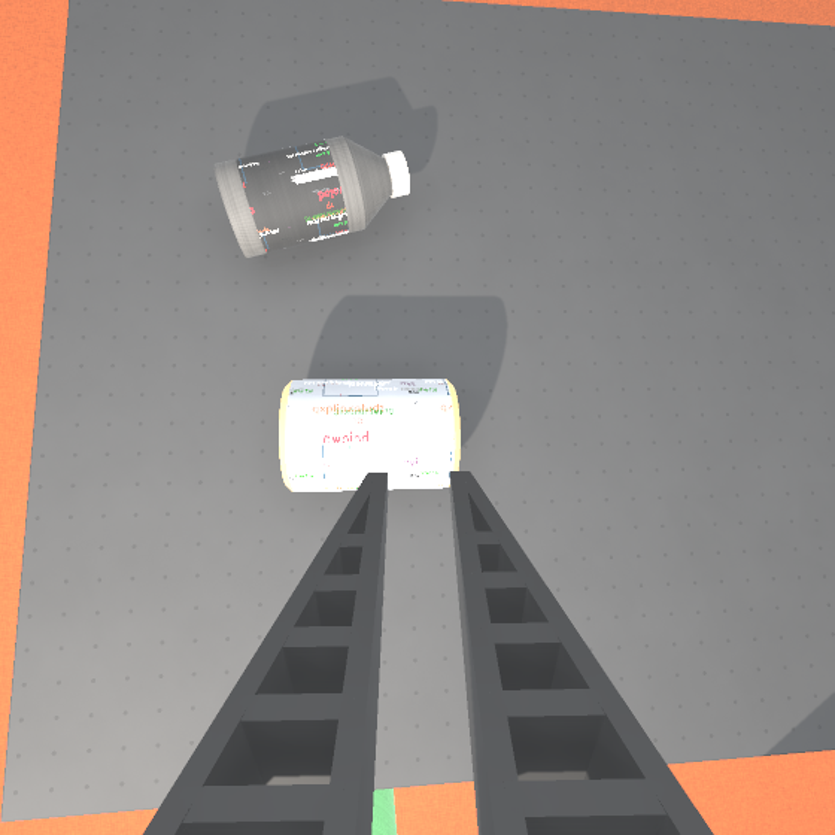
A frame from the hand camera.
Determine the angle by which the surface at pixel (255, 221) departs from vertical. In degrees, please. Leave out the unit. 42
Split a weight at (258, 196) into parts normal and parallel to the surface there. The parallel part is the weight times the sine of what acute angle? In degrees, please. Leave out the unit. 22
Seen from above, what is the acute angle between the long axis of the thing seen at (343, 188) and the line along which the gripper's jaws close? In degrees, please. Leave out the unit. 17
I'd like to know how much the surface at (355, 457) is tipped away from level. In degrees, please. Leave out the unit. 28
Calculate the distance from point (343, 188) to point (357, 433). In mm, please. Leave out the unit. 170
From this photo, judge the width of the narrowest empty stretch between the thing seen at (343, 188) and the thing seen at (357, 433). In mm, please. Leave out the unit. 100
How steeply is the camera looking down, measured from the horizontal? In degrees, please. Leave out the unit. 80
